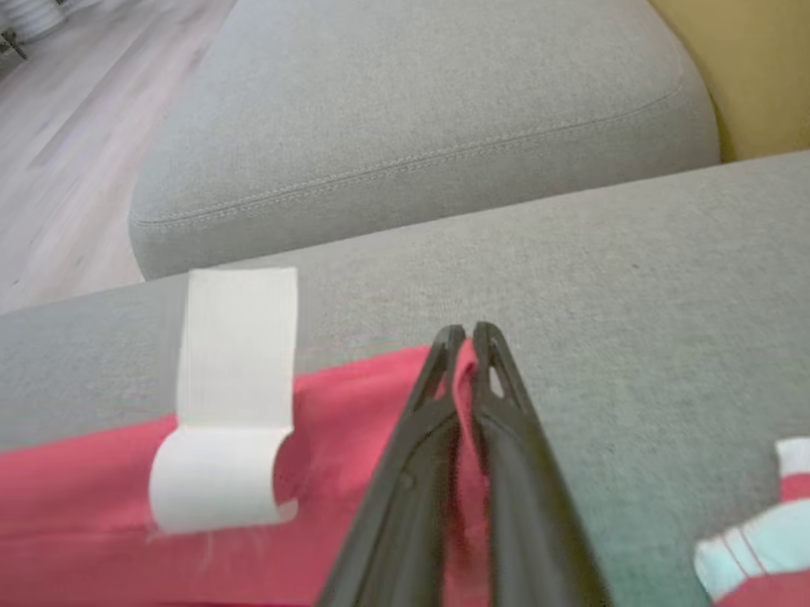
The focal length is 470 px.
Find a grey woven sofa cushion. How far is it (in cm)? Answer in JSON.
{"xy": [447, 75], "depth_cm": 40.4}
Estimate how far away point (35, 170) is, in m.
1.343
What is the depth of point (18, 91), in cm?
186.7
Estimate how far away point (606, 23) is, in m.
0.420
